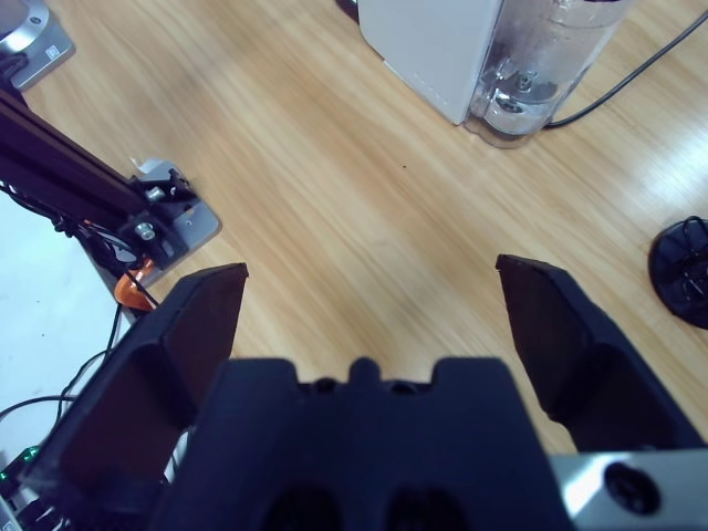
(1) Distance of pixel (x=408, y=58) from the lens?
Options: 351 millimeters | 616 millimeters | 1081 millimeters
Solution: 351 millimeters
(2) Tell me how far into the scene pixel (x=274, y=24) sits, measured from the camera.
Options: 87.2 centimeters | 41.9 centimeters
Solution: 41.9 centimeters
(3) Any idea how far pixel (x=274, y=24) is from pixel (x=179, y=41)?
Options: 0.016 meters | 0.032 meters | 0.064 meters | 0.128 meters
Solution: 0.128 meters
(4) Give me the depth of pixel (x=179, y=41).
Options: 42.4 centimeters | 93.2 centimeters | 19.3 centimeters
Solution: 42.4 centimeters
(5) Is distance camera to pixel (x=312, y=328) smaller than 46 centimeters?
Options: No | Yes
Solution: Yes
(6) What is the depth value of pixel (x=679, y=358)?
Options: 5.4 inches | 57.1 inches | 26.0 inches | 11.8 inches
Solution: 11.8 inches
